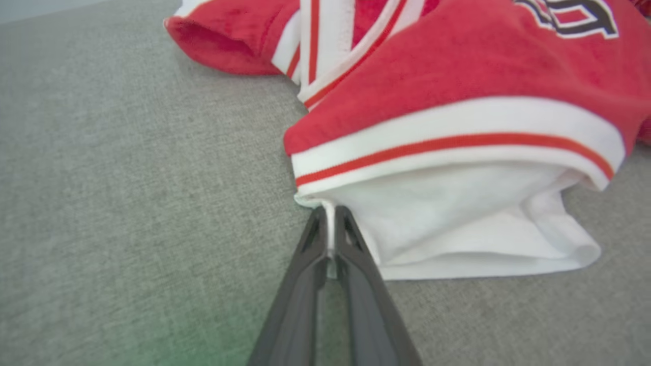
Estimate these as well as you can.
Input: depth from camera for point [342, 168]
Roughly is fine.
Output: 8 centimeters
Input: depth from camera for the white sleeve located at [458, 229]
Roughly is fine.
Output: 8 centimeters
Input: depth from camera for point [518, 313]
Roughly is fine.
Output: 8 centimeters
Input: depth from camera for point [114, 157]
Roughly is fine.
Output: 10 centimeters
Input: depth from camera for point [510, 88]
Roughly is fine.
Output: 7 centimeters
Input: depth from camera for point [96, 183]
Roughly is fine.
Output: 9 centimeters
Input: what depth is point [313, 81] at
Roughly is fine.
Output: 11 centimeters
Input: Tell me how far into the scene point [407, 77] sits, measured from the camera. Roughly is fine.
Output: 8 centimeters
